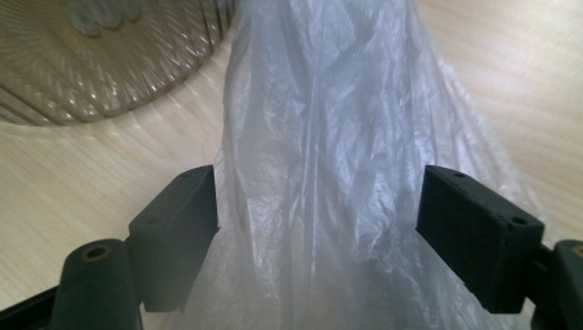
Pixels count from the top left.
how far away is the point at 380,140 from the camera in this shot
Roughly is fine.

15 centimeters

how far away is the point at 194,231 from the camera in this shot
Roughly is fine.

8 centimeters

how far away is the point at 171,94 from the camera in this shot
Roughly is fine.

16 centimeters

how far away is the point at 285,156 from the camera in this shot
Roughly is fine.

14 centimeters

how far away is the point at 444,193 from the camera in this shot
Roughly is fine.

8 centimeters

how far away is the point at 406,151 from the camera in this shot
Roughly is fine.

14 centimeters

